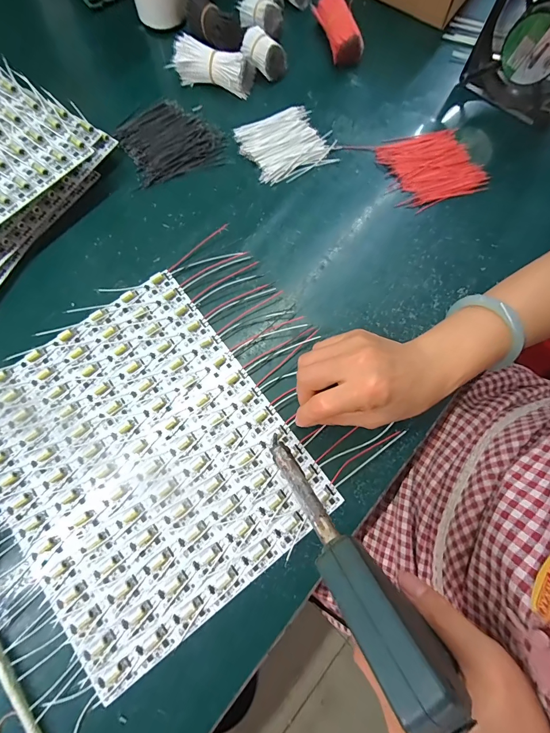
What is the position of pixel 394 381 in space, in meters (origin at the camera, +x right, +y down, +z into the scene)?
(0.087, 0.011, 0.240)

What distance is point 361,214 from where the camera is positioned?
1.211ft

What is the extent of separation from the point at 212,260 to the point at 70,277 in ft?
0.482

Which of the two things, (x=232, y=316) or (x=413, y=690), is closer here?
(x=413, y=690)

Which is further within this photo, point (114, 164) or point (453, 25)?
point (453, 25)

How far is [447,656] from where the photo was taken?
18.8 centimetres

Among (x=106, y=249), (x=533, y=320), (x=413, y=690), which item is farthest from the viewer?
(x=106, y=249)

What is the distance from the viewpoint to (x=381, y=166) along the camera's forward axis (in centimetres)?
38.6

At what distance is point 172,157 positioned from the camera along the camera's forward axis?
0.379m

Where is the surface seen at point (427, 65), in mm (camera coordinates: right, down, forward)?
(193, -379, 416)

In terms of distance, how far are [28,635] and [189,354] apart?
259 mm

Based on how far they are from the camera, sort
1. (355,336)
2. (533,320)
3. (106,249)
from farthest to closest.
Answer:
1. (106,249)
2. (533,320)
3. (355,336)

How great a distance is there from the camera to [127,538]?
28.3 centimetres

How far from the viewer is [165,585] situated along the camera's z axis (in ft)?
0.898

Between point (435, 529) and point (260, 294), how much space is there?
297 mm

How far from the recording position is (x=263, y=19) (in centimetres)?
40.5

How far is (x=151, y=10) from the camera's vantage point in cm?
40.8

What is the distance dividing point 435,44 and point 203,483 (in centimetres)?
60.0

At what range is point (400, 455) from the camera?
305 mm

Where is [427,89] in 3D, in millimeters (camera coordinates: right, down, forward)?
(190, -345, 410)

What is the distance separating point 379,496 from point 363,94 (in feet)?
1.529

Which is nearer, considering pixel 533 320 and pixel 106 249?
pixel 533 320

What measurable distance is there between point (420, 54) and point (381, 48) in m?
0.052
